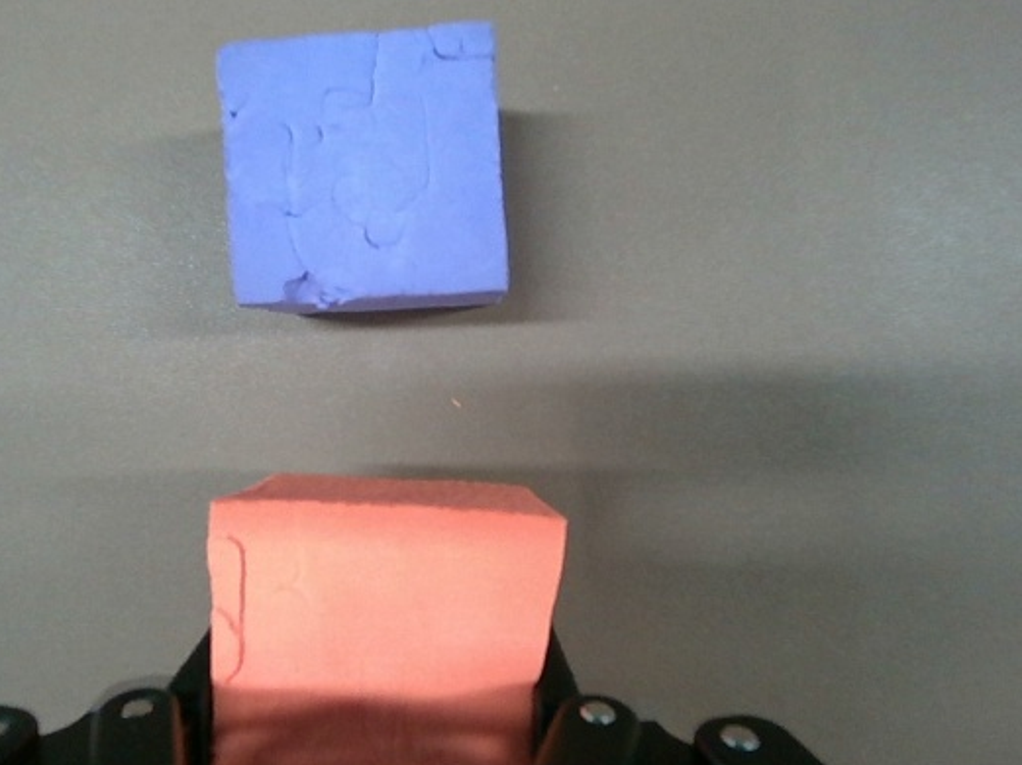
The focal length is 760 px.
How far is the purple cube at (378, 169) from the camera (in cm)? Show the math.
Real span ≈ 6.1 cm
Endpoints: (227, 179), (501, 161)
Apparent span = √((501 − 227)² + (179 − 161)²) = 275 px
Distance from the camera = focal length × real span ÷ apparent span = 760 × 6.1 ÷ 275 = 16.9 cm
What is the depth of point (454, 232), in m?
0.167
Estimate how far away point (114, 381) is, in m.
0.233
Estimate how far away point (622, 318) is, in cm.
22.4
